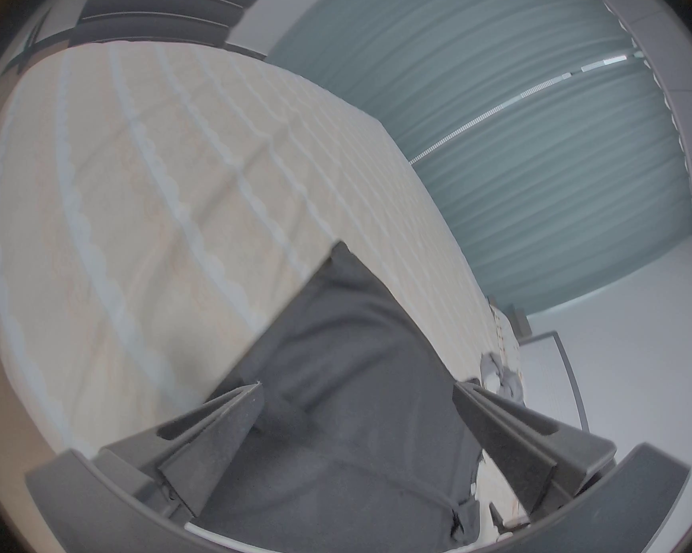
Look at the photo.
Identify the one closer to the camera: the spot at 307,463 or the spot at 483,215. the spot at 307,463
what depth is the spot at 342,387 at
[centimetres] Roughly is fine. Write numbers in words. eighteen centimetres
The spot at 329,432: less than 6 centimetres from camera? (yes/no) no
Taking depth into account, what's the distance between the spot at 307,463 and the spot at 329,432, in centimetres? Roughly is fine. Write numbers in words. three centimetres
Who's closer to the camera, the spot at 504,355 or the spot at 254,124? the spot at 254,124
how far apart the spot at 342,387 and the spot at 483,215
[centimetres] Roughly is fine. Write numbers in words. one hundred sixty-nine centimetres
Estimate the camera's range to the spot at 504,438. [centimetres] Roughly is fine. Write numbers in words. four centimetres
